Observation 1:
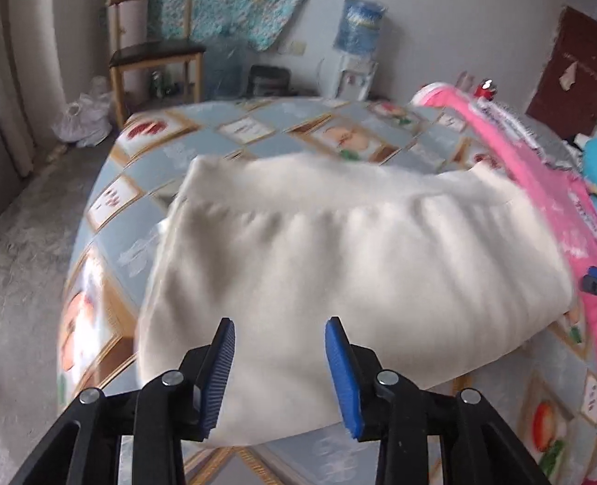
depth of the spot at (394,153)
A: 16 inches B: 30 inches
A
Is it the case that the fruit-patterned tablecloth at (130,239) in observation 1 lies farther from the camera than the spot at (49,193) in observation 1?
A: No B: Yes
A
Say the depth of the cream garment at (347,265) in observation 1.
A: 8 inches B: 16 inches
A
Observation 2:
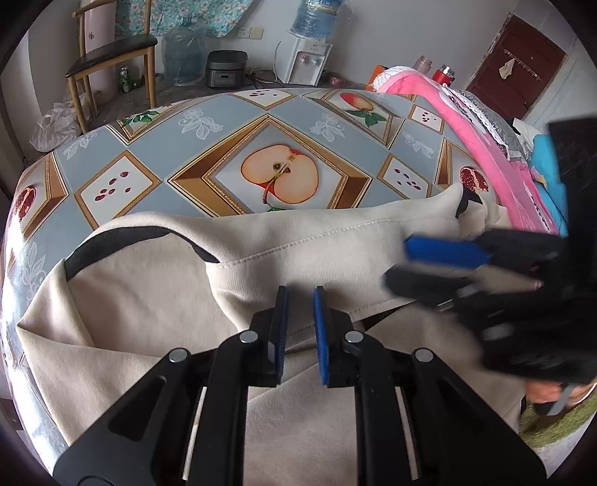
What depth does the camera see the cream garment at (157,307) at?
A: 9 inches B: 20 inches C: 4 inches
C
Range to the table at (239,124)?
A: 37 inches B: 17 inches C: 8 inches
C
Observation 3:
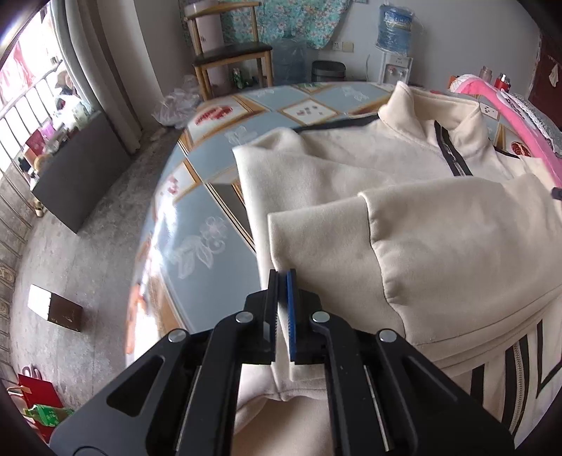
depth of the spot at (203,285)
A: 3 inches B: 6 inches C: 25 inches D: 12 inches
B
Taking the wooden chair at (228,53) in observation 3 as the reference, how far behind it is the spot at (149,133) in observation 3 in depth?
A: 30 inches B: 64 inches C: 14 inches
C
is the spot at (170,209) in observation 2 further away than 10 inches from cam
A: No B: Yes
A
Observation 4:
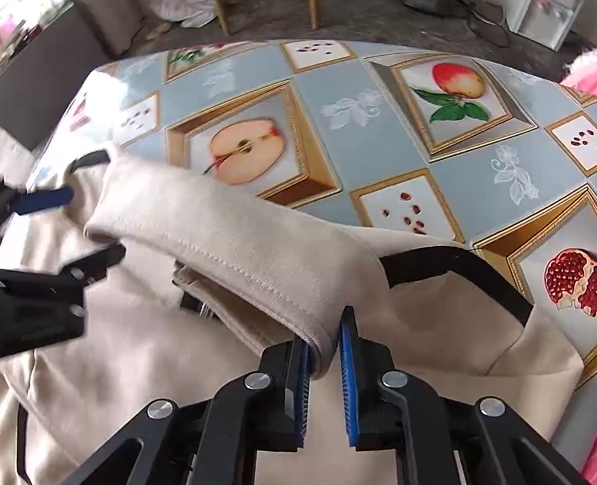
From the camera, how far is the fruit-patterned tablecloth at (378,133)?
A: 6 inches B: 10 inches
B
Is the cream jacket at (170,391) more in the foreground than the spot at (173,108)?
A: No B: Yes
B
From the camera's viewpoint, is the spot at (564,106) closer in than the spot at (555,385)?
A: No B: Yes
A
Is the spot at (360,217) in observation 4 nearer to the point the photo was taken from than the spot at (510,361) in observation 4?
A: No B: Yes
A
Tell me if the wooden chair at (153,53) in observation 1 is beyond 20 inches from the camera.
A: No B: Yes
B
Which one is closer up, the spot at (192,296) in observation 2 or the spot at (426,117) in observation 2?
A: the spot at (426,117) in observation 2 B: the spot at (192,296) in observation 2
B
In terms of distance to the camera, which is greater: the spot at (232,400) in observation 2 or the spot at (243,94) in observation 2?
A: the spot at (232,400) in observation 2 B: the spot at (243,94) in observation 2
B
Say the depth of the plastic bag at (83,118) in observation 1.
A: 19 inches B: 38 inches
B
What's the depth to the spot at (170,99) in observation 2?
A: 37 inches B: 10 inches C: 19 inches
A
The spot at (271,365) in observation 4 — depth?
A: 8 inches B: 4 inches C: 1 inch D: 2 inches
B
